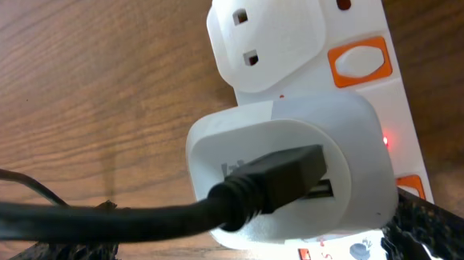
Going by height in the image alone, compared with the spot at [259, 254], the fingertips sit higher.
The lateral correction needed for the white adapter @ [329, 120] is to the right.
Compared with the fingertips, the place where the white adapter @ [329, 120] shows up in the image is higher.
